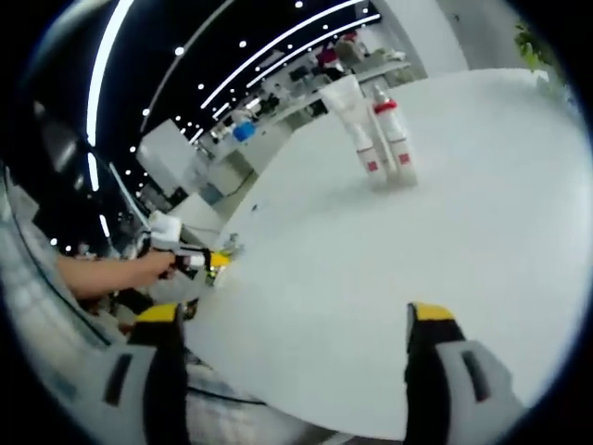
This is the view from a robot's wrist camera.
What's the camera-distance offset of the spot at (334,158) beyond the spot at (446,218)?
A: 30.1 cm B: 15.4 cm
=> A
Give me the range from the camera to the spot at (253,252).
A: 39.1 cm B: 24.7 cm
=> A
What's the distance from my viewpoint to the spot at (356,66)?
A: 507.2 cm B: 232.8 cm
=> B
